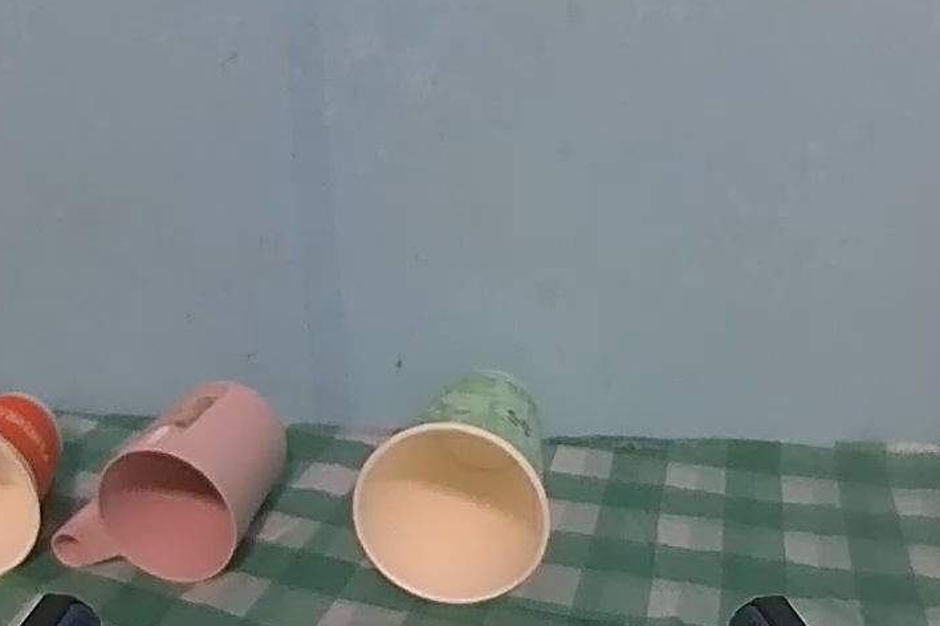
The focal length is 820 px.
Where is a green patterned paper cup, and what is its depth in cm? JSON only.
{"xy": [452, 521], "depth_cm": 39.7}
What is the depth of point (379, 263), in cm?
48.7
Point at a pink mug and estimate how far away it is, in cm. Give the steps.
Pixel: (143, 521)
Endpoints: (131, 563), (254, 393)
Size in the image = sqrt((254 - 131)^2 + (563 - 393)^2) = 210 px
Real size: about 11.0 cm
Distance from the camera = focal length * real size / size in the image = 820 * 11.0 / 210 = 43.0 cm
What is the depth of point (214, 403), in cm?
41.2
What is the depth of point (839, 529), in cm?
39.1
